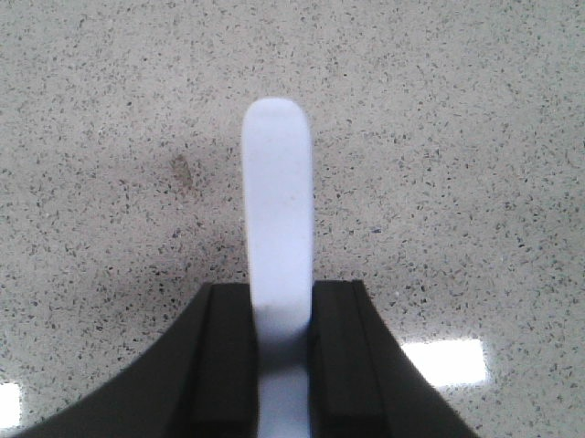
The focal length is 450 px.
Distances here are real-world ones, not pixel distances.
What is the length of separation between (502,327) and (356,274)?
0.267ft

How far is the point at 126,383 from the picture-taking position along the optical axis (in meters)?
0.07

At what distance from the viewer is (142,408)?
0.07m

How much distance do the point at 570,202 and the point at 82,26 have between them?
0.30m

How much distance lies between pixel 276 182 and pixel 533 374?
221 millimetres

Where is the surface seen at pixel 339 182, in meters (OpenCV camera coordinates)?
(0.032, -0.010, 0.258)

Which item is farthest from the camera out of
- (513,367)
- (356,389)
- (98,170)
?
(98,170)

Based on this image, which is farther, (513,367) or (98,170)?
(98,170)

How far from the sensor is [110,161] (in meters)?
0.26

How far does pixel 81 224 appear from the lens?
0.26 meters

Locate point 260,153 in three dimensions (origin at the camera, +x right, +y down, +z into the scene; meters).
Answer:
(-0.004, -0.009, 0.086)

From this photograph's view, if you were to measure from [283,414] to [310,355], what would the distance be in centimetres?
1.5

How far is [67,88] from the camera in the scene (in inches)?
10.63

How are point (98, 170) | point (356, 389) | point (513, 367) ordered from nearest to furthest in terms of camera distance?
1. point (356, 389)
2. point (513, 367)
3. point (98, 170)

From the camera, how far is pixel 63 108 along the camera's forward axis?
0.27 meters

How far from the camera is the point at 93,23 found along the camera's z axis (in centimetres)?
27.8

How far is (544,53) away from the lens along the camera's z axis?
27.1 centimetres

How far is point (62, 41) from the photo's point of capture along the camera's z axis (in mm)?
276

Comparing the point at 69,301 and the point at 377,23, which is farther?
the point at 377,23

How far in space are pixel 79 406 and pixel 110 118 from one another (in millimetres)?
226

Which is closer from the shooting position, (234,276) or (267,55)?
(234,276)

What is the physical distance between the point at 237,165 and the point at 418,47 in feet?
0.43

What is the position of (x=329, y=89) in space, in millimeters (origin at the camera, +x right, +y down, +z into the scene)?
(28, -66, 269)
